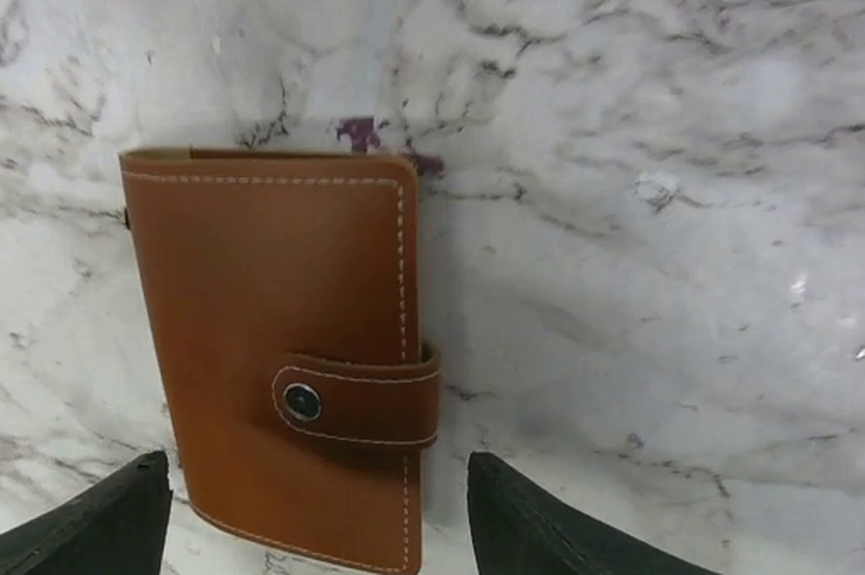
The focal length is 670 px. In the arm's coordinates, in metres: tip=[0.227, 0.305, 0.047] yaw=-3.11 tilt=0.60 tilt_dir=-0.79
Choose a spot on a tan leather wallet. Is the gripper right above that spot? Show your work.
Tan leather wallet: pixel (278, 256)
Spot straight below the gripper: (338, 445)
Error right in the image ≈ -0.013 m
Error up in the image ≈ 0.045 m
Image right, in the arm's axes = (cos(yaw), sin(yaw)) = (cos(-3.11), sin(-3.11)) = (-1.000, -0.032)
Image up, in the arm's axes = (-sin(yaw), cos(yaw)) = (0.032, -1.000)
Move = error right × image right + error up × image up = -0.013 × (-1.000, -0.032) + 0.045 × (0.032, -1.000) = (0.014, -0.045) m
Target = tip + move = (0.227, 0.305) + (0.014, -0.045) = (0.241, 0.260) m
Distance to move = √(0.014² + (-0.045)²) = 0.047 m
Lined up (within 0.02 m)? 0.047 ≥ 0.02, so no
